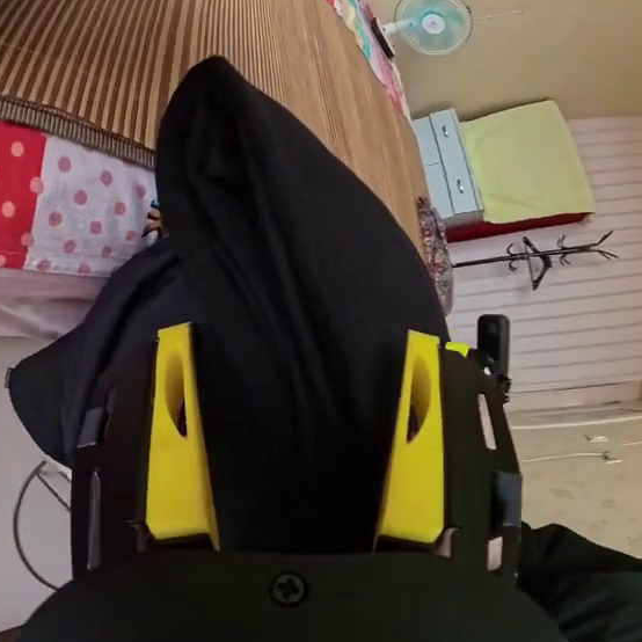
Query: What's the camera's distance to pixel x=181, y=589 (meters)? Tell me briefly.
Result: The camera's distance to pixel x=181, y=589 comes out to 0.04 meters.
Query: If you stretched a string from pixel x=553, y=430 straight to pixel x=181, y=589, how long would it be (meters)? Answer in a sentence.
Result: A straight line from pixel x=553, y=430 to pixel x=181, y=589 would be 2.06 meters long.
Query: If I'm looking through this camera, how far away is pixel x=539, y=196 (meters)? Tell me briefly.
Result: In camera coordinates, pixel x=539, y=196 has a depth of 2.03 meters.
